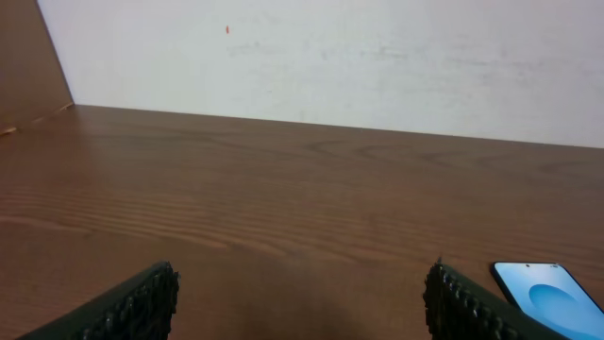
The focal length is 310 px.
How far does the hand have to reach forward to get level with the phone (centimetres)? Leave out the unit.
14.0

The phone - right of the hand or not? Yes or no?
Yes

